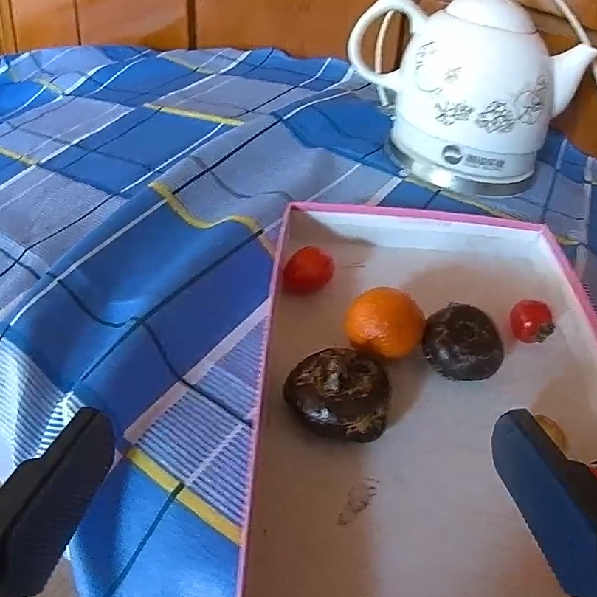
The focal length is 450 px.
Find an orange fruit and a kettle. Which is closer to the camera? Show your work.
Orange fruit: at (386, 324), depth ~ 21.6 cm
Kettle: at (480, 88), depth ~ 32.4 cm
Depths: 21.6 < 32.4
Closer: orange fruit
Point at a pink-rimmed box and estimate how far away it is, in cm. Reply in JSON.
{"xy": [398, 590], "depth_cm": 14.7}
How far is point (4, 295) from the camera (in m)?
0.260
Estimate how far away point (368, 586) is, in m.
0.149
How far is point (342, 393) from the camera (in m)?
0.192
